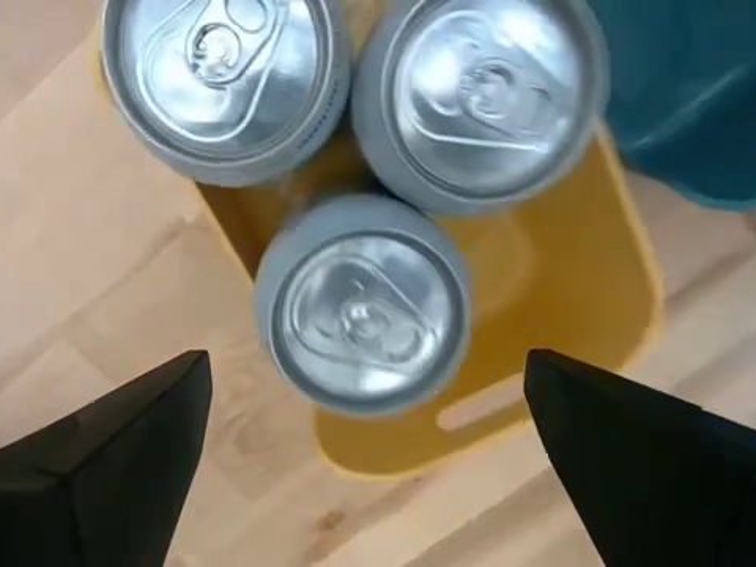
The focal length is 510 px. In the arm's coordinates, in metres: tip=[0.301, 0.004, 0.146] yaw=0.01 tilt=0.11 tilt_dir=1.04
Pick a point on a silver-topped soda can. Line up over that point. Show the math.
Silver-topped soda can: at (229, 68)
Where the gripper would land: (356, 330)
Offset right in the image ≈ -0.031 m
Offset up in the image ≈ 0.067 m
Image right, in the arm's axes = (cos(yaw), sin(yaw)) = (cos(0.01), sin(0.01)) = (1.000, 0.010)
Image up, in the arm's axes = (-sin(yaw), cos(yaw)) = (-0.010, 1.000)
Move = offset right × image right + offset up × image up = -0.031 × (1.000, 0.010) + 0.067 × (-0.010, 1.000) = (-0.032, 0.067) m
New position = tip + move = (0.301, 0.004) + (-0.032, 0.067) = (0.269, 0.071) m
Distance to move = √((-0.032)² + 0.067²) = 0.074 m
Lined up already (within 0.02 m)? 0.074 ≥ 0.02, so no
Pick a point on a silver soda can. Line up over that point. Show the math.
Silver soda can: at (361, 282)
Where the gripper would land: (356, 330)
Offset right in the image ≈ 0.001 m
Offset up in the image ≈ 0.014 m
Image right, in the arm's axes = (cos(yaw), sin(yaw)) = (cos(0.01), sin(0.01)) = (1.000, 0.010)
Image up, in the arm's axes = (-sin(yaw), cos(yaw)) = (-0.010, 1.000)
Move = offset right × image right + offset up × image up = 0.001 × (1.000, 0.010) + 0.014 × (-0.010, 1.000) = (0.001, 0.014) m
New position = tip + move = (0.301, 0.004) + (0.001, 0.014) = (0.302, 0.018) m
Distance to move = √(0.001² + 0.014²) = 0.014 m
Lined up already (within 0.02 m)? 0.014 < 0.02, so yes
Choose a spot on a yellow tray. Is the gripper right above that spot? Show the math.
Yellow tray: at (558, 252)
Where the gripper would land: (356, 330)
Offset right in the image ≈ 0.103 m
Offset up in the image ≈ 0.003 m
Image right, in the arm's axes = (cos(yaw), sin(yaw)) = (cos(0.01), sin(0.01)) = (1.000, 0.010)
Image up, in the arm's axes = (-sin(yaw), cos(yaw)) = (-0.010, 1.000)
Move = offset right × image right + offset up × image up = 0.103 × (1.000, 0.010) + 0.003 × (-0.010, 1.000) = (0.103, 0.004) m
New position = tip + move = (0.301, 0.004) + (0.103, 0.004) = (0.404, 0.008) m
Distance to move = √(0.103² + 0.004²) = 0.103 m
Lined up (within 0.02 m)? 0.103 ≥ 0.02, so no
